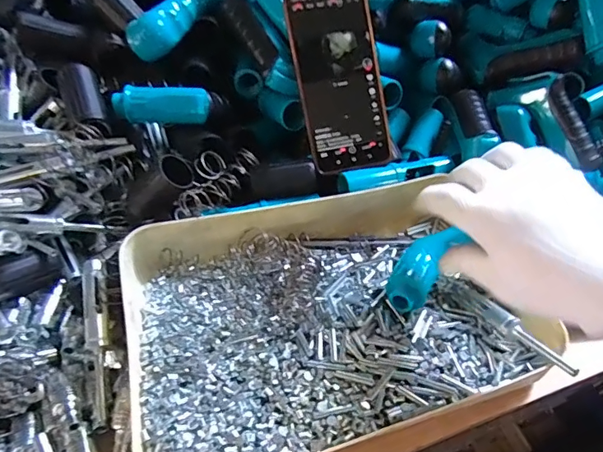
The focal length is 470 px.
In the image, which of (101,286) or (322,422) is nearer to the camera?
(322,422)

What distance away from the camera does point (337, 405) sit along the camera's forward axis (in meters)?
0.319

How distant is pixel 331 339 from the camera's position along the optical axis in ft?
1.158

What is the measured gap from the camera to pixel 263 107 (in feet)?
1.638

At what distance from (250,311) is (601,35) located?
43.1 cm

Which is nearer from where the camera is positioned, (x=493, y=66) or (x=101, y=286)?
(x=101, y=286)

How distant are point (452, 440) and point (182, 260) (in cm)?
27.6

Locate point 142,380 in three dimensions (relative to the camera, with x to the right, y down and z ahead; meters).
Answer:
(-0.115, 0.114, 0.342)

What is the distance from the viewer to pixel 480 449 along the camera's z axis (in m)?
0.802

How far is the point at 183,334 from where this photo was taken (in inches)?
14.99

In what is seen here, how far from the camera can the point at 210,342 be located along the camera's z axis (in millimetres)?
373

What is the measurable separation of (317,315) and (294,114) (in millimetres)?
209

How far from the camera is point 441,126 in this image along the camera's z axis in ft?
1.676

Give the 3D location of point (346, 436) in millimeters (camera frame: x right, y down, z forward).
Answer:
(31, 146, 311)

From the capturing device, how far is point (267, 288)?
1.358ft

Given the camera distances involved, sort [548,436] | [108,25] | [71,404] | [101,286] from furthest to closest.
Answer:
[548,436] → [108,25] → [101,286] → [71,404]

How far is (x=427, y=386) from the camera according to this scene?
32.8cm

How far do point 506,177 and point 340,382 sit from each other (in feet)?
0.597

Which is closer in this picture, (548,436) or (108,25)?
(108,25)

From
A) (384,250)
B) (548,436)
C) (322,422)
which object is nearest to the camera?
(322,422)

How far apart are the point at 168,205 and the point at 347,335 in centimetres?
20.0

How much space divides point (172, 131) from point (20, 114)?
0.136 metres

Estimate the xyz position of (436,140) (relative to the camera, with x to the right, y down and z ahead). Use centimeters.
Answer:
(14.8, -9.1, 51.6)
